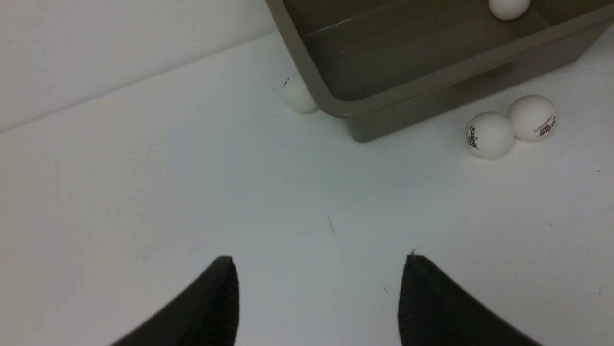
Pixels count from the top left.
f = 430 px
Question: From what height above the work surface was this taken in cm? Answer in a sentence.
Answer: It's 34.9 cm up.

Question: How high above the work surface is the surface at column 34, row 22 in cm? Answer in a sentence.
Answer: It's 10.9 cm up.

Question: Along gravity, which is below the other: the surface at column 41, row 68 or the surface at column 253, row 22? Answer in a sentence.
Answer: It's the surface at column 253, row 22.

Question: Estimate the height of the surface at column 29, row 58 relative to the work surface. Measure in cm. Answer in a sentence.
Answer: It's 7.5 cm up.

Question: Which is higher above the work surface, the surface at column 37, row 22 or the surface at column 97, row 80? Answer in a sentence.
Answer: It's the surface at column 37, row 22.

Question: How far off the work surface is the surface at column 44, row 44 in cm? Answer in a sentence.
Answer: Its height is 8.5 cm.

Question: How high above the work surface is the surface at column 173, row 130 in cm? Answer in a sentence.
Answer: It's 0.0 cm up.

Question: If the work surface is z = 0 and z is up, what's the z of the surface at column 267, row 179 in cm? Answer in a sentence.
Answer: It's 0.0 cm up.

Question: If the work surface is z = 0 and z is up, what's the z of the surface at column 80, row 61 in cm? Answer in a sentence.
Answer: Its height is 5.2 cm.

